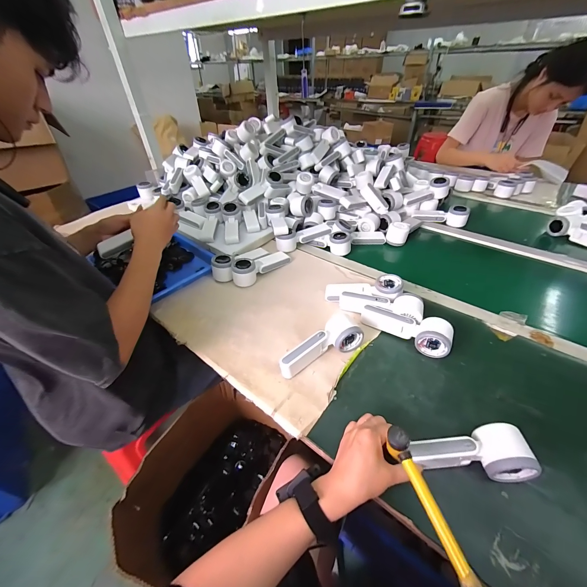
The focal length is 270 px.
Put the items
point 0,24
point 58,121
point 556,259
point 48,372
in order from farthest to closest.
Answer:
point 58,121 > point 556,259 > point 48,372 > point 0,24

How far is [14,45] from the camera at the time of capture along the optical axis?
381 millimetres

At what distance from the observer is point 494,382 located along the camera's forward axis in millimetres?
459

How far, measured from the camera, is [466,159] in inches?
51.66

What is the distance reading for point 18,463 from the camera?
987 mm

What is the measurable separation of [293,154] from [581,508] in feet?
3.435

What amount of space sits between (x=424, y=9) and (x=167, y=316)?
2.325 ft

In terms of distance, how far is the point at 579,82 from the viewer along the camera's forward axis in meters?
0.981

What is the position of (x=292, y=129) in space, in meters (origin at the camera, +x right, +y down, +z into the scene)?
(-0.003, -0.594, 0.970)

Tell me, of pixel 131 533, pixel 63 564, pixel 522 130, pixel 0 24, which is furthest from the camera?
pixel 522 130

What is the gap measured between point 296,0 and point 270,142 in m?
0.773

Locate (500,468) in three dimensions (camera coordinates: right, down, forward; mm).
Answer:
(260, 221, 339)

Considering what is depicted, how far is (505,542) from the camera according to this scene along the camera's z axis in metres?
0.308

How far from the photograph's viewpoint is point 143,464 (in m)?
0.630

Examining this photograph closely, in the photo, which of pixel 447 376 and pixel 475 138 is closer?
pixel 447 376

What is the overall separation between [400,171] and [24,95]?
96.0cm

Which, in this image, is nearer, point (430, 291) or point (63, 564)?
point (430, 291)

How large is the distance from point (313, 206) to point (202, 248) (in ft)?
1.196

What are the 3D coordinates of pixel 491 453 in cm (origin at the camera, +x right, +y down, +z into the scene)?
(25.7, 20.7, 34.8)

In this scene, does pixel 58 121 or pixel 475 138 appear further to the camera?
pixel 58 121

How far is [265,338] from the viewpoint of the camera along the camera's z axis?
55.3 cm

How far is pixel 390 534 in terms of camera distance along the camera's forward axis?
589 millimetres

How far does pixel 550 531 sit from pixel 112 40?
4.902ft
